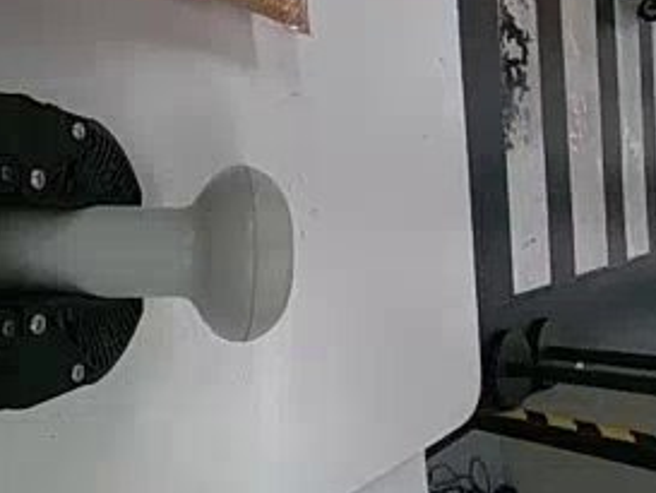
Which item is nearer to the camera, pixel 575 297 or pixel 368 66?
pixel 368 66

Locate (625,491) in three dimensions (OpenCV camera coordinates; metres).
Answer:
(1.061, 0.877, 1.894)

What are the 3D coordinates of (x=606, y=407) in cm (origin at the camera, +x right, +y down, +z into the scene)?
(107.5, 62.4, 205.4)

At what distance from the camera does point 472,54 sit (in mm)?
2049

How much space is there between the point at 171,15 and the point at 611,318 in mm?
3494

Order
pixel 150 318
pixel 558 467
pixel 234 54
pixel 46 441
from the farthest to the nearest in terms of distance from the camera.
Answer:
pixel 558 467 > pixel 234 54 > pixel 150 318 > pixel 46 441

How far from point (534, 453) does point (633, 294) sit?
77.20 inches

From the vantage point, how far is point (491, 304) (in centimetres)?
211.5

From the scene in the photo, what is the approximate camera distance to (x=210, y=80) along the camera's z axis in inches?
11.20

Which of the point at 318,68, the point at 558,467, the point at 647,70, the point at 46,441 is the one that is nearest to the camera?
the point at 46,441

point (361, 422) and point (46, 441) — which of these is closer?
point (46, 441)

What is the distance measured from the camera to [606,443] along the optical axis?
3.893 feet

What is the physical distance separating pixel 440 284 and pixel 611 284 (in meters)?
3.222

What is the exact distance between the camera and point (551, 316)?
2.554m

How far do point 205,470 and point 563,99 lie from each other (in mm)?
2900

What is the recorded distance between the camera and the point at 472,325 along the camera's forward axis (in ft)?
1.591

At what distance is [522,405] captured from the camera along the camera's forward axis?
2.189 m

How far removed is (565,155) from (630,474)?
1.544 meters

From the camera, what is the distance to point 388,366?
39.3 cm

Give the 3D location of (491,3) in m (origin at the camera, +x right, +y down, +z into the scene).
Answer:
(0.672, -1.006, 2.181)

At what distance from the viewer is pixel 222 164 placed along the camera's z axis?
0.288m

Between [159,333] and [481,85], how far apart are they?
2079 mm

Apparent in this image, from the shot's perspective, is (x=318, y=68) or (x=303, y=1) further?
(x=318, y=68)
